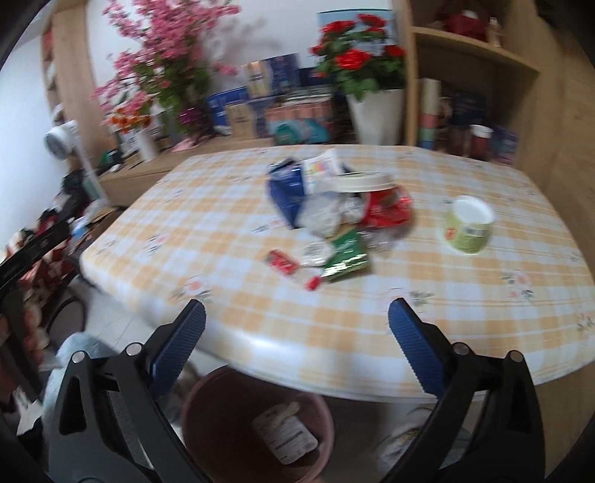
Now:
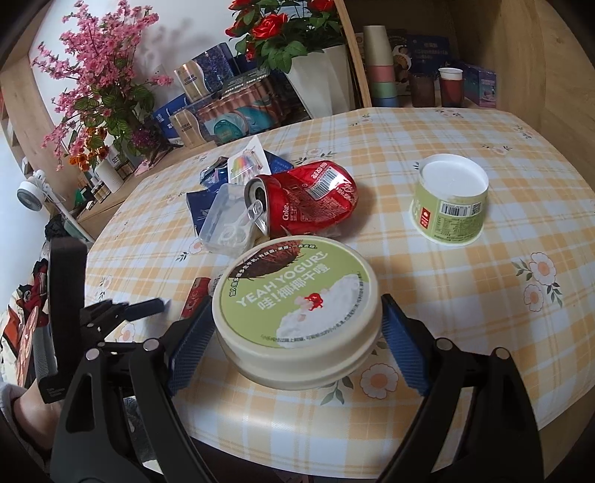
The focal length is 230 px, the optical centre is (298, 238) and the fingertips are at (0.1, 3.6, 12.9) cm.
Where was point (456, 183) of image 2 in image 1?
[473, 216]
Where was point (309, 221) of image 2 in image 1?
[388, 219]
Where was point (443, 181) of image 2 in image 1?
[466, 213]
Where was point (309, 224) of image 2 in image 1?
[388, 220]
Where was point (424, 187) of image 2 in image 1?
[454, 215]
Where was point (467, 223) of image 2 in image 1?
[476, 241]
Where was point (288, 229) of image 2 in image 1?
[374, 221]
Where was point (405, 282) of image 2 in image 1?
[437, 269]
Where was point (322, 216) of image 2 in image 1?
[394, 217]
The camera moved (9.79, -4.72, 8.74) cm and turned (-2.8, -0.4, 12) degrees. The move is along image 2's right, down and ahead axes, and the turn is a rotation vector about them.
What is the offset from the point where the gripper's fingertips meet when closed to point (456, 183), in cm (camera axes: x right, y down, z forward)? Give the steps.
Match in image 1: (473, 216)
Lens distortion: too large to triangulate
Depth ≈ 16.3 cm
Right of the camera ≈ 13.9 cm
Down from the camera ≈ -4.8 cm
Offset = (right, down, depth) − fingertips = (13.9, -4.8, 16.3) − (0.1, 3.6, 12.9) = (13.8, -8.4, 3.4) cm
Between the fingers? no
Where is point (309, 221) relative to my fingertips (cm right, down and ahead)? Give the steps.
Match in image 1: (388, 219)
Lens distortion: too large to triangulate
Depth ≈ 18.8 cm
Right of the camera = (x − centre x) × depth / focal length = (309 − 298) × 18.8 / 230 = 0.9 cm
Down from the camera = (y − centre y) × depth / focal length = (221 − 238) × 18.8 / 230 = -1.4 cm
Offset = (right, down, depth) − fingertips = (0.9, -1.4, 18.8) − (0.1, 3.6, 12.9) = (0.8, -5.0, 5.9) cm
Between the fingers? no
